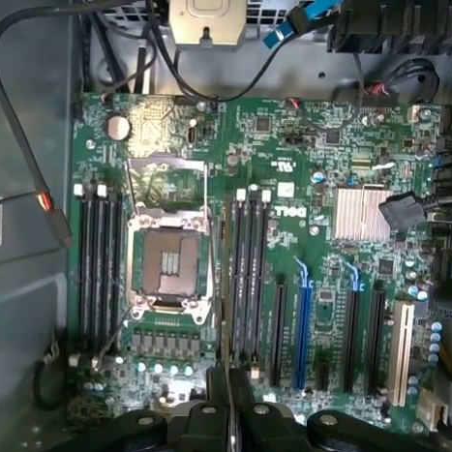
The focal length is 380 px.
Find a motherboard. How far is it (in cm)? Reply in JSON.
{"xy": [235, 241], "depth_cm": 32.6}
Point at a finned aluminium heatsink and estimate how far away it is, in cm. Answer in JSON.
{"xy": [360, 223], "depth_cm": 31.0}
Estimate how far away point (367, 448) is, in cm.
8.7
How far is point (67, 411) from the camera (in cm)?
34.8
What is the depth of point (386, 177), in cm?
31.5
